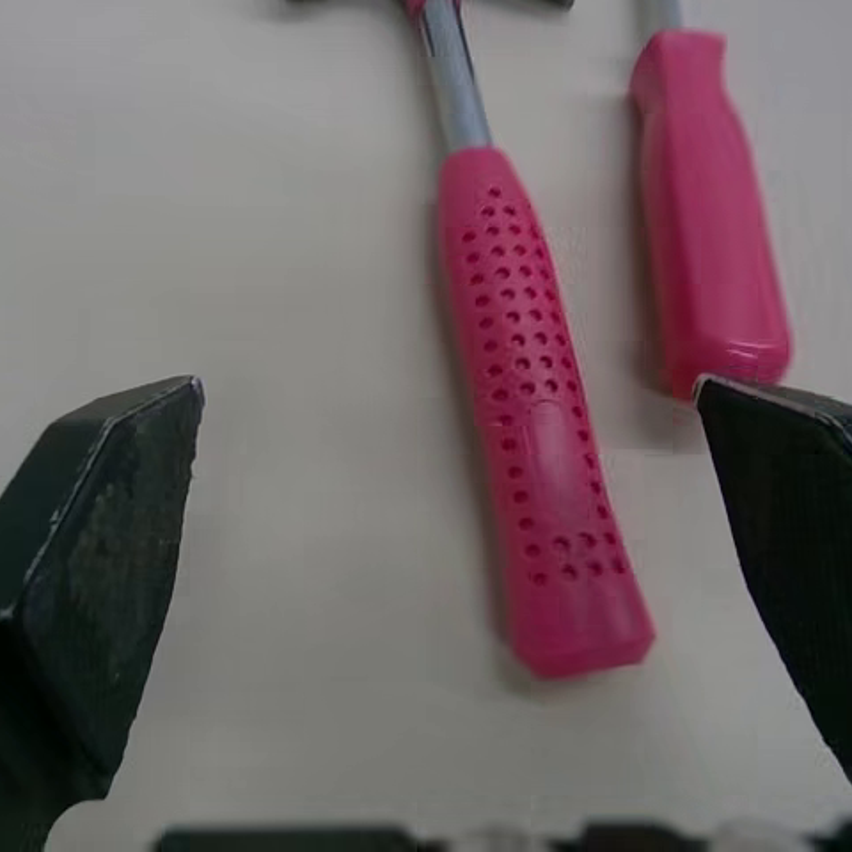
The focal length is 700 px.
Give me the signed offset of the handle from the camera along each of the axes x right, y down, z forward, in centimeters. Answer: (2.6, 3.0, 11.2)
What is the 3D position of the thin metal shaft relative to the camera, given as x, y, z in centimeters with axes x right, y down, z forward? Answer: (0.8, -8.6, 16.4)
